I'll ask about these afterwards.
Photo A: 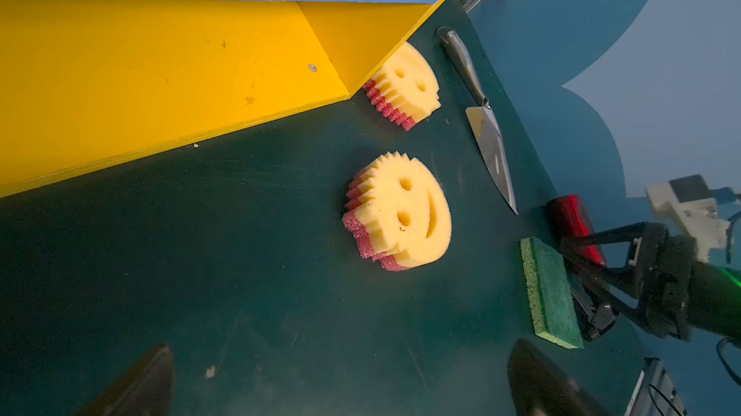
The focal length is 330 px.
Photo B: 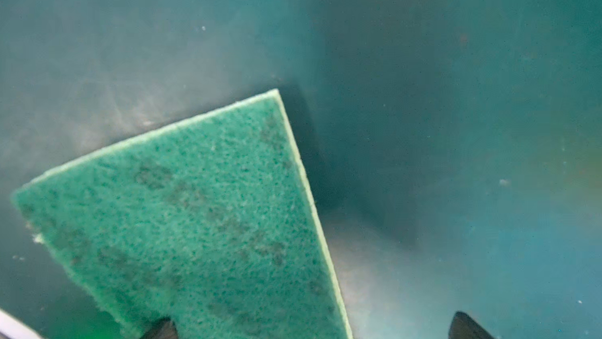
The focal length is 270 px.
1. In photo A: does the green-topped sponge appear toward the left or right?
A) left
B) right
B
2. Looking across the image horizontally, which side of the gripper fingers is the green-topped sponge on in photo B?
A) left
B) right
A
